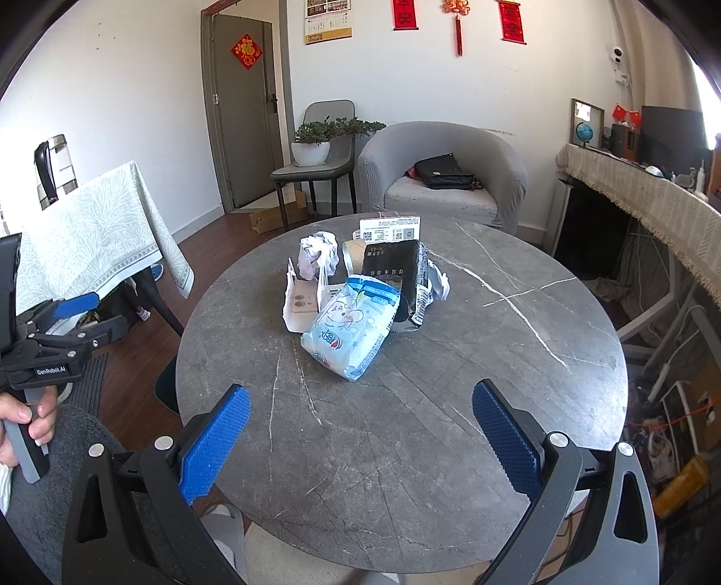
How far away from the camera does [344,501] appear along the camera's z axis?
0.129 m

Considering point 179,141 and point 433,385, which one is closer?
point 433,385

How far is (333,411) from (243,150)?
8.843ft

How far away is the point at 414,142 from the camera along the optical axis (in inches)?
50.61

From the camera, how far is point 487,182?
1.106 m

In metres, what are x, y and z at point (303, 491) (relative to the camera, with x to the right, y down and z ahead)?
(-0.033, 0.112, 0.134)

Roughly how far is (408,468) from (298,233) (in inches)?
14.38

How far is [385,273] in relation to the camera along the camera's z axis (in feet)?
0.739

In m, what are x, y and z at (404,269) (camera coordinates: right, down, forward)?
(0.036, -0.027, 0.218)

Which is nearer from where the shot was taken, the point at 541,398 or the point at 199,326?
the point at 541,398

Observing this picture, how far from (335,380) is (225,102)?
2.650 metres

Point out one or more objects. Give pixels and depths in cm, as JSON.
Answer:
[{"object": "round grey table", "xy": [451, 404], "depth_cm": 17.7}, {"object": "white box", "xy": [304, 302], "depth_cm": 26.5}, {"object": "blue-white wipes pack", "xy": [351, 331], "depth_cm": 19.6}, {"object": "black packet", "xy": [394, 274], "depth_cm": 22.1}]

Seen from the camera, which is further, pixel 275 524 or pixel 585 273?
pixel 585 273

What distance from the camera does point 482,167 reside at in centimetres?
112.6

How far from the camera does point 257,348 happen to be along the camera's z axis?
229 millimetres

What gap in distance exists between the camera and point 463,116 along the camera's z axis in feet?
4.055

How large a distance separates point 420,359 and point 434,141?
1470mm

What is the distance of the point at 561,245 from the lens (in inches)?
47.88
